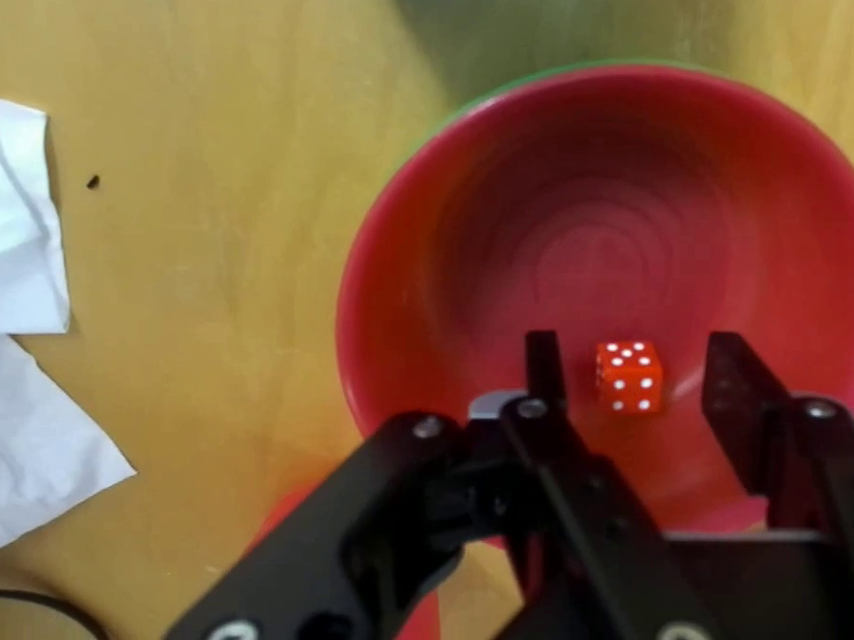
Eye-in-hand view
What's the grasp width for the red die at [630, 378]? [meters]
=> Approximately 0.018 meters.
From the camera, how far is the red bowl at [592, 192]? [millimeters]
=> Approximately 182 millimeters.
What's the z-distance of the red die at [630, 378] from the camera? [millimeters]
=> Approximately 187 millimeters.
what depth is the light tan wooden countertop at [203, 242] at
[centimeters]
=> Approximately 19.4 centimeters.
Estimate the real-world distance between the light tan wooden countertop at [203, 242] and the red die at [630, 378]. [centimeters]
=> Approximately 12.3 centimeters.
